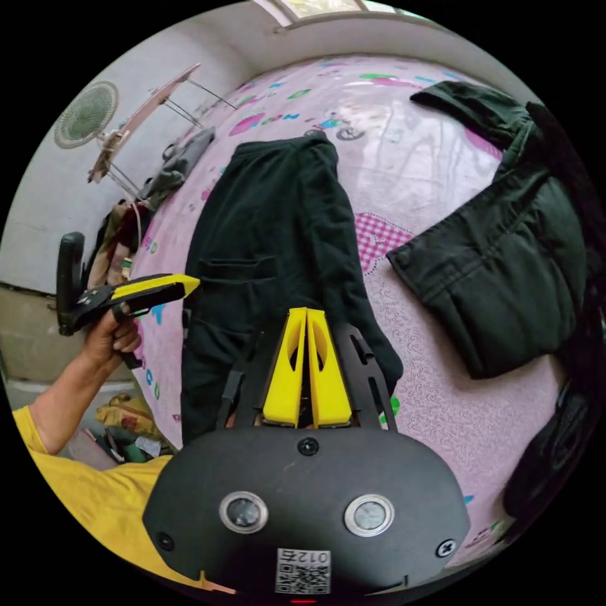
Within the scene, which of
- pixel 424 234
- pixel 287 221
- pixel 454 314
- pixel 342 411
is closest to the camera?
pixel 342 411

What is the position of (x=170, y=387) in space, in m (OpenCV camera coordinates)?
(-0.288, 0.169, 0.295)

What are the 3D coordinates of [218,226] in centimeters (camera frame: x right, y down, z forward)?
(-13.0, -12.6, 23.4)

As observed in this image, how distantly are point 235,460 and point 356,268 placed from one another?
0.586 ft

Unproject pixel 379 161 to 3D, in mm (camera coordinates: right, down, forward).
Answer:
(112, -222, 197)

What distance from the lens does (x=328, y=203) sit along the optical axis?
18.8 centimetres

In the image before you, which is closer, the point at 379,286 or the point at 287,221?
the point at 379,286

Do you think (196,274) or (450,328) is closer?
(450,328)

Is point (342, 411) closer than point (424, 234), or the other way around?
point (342, 411)

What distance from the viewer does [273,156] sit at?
21.6cm

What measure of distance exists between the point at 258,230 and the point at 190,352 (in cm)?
21.3

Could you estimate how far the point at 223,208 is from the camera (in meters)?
0.234

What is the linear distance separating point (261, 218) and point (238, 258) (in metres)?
0.061

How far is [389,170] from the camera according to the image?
18.9cm

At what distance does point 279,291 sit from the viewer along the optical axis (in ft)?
0.686

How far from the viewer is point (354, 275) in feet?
0.570

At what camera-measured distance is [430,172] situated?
0.165 metres

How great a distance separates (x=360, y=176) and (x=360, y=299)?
0.607 ft

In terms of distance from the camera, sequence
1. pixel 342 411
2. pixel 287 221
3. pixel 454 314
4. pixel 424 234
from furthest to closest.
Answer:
1. pixel 287 221
2. pixel 424 234
3. pixel 454 314
4. pixel 342 411

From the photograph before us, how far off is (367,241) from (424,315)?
0.106 m

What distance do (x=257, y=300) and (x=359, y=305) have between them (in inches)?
4.64

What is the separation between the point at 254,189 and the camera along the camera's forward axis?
22.2cm

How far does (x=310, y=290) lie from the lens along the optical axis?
20.0 centimetres
